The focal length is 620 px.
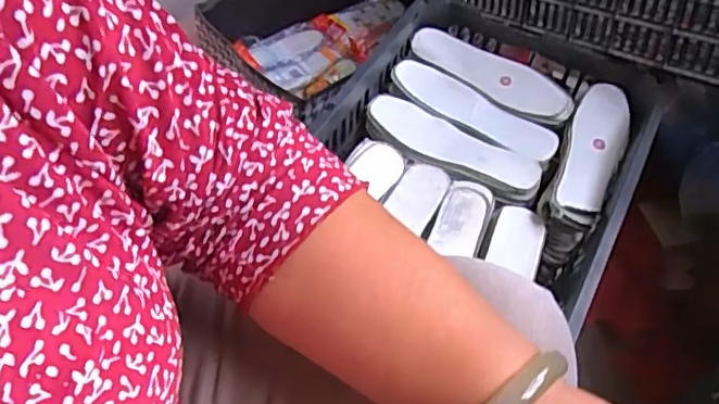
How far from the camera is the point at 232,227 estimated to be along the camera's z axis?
1.027 ft

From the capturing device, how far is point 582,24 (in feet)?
2.73

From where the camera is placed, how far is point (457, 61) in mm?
859

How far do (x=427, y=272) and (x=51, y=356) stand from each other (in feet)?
0.53

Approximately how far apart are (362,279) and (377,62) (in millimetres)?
572

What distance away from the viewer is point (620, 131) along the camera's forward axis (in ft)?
2.63

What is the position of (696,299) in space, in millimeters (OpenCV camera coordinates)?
(456, 131, 844)

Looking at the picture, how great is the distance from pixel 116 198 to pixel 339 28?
95.9cm

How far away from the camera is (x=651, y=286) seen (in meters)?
0.93

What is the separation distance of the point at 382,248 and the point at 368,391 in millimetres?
72

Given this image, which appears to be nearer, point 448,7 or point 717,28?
point 717,28

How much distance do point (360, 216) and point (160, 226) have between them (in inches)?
3.80

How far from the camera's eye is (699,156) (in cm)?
89.8

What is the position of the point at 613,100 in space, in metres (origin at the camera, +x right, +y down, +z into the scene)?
(0.336, -0.134, 0.826)

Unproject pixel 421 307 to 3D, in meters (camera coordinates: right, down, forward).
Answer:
(0.028, 0.048, 0.284)

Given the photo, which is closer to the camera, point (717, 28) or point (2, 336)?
point (2, 336)

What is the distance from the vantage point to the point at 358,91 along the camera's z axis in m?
0.80

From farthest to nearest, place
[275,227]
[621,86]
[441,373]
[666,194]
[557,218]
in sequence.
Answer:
[666,194] → [621,86] → [557,218] → [275,227] → [441,373]

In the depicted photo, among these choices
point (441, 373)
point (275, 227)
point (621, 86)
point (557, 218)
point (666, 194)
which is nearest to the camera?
point (441, 373)

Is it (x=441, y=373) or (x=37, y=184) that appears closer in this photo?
(x=37, y=184)

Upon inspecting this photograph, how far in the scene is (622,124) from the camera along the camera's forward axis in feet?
2.64

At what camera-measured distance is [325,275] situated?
29.5 cm

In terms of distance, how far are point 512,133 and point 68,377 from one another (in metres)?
0.67
